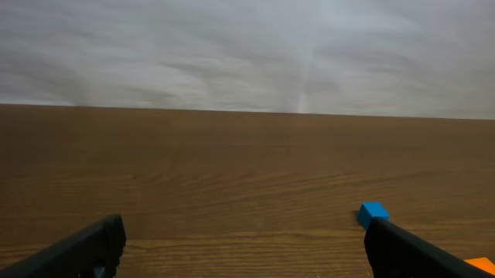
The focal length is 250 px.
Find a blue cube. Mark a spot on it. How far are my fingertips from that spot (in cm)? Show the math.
Where the fingertips would meet: at (242, 232), depth ≈ 9.6 cm
Blue cube: at (372, 209), depth ≈ 33.5 cm
Forward = object depth - fingertip depth = 33.5 - 9.6 = 23.9 cm
Right of the fingertips ≈ 17.5 cm
Down from the fingertips ≈ 5.9 cm
Total distance = √(forward² + right² + down²) = √(23.9² + 17.5² + 5.9²) = 30.2 cm
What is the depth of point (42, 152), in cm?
41.8
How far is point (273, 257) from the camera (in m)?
0.288
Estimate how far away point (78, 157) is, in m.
0.417
